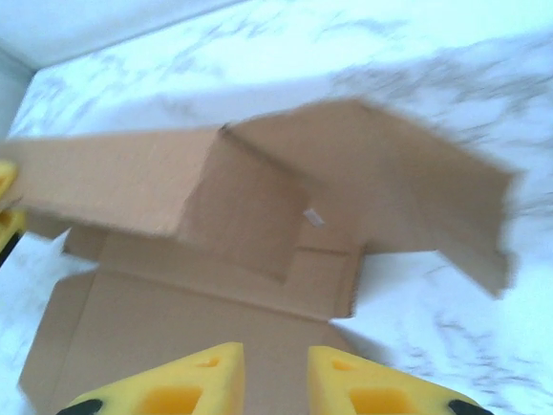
Question: Estimate the distance between the fingertips and the plain brown cardboard paper box at <392, 187>. Report lengths in centimetres.
Answer: 9.4 centimetres

